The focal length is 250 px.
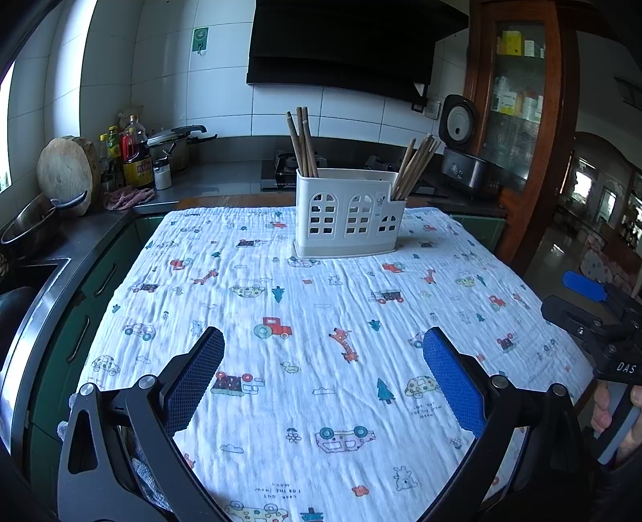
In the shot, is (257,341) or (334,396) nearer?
(334,396)

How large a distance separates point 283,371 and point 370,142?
1212 mm

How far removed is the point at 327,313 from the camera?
32.2cm

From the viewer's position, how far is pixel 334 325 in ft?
1.009

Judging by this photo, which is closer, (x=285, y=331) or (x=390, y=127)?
(x=285, y=331)

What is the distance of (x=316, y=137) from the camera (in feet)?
3.623

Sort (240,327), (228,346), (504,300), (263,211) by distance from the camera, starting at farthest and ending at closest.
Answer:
(263,211)
(504,300)
(240,327)
(228,346)

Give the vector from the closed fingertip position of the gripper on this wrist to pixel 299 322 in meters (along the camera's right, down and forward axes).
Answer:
(-0.031, 0.045, 0.174)

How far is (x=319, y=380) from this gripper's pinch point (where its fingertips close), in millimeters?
143

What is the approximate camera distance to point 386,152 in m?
1.213

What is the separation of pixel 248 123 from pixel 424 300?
1095 mm

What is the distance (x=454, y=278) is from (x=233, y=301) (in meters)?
0.375

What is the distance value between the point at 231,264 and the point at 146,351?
0.674 ft

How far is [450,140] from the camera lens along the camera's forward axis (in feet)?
3.518

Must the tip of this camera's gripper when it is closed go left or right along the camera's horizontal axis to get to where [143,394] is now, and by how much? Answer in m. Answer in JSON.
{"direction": "left", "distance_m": 0.058}

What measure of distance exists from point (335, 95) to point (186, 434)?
1.295 m

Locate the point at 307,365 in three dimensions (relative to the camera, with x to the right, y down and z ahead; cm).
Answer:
(-1.8, 11.6, 25.4)

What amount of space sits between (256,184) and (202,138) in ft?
1.458

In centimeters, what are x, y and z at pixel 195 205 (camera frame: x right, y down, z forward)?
(-34.4, -14.4, 58.9)

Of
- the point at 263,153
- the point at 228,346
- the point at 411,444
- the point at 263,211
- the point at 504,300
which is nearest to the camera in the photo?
the point at 411,444

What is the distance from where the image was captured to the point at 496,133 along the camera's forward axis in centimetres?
99.4

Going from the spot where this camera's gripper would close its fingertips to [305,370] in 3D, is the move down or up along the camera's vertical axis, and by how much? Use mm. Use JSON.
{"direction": "down", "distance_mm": 85}

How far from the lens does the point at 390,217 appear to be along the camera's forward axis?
426mm

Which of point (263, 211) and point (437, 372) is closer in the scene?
point (437, 372)

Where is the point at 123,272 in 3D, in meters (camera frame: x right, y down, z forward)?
(-0.598, 0.037, 0.558)

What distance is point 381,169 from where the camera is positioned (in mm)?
993

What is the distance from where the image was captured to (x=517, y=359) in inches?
10.11
